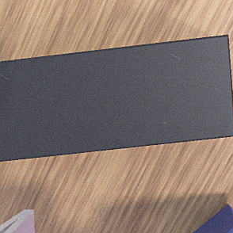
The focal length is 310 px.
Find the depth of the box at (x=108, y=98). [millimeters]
130
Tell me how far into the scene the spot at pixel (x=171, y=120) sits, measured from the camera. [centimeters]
12.8
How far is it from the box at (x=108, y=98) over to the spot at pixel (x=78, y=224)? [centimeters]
8.2
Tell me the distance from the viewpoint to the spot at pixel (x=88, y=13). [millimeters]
154
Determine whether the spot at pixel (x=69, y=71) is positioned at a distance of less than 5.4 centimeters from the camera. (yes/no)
no
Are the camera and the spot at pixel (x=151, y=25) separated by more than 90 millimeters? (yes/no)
yes
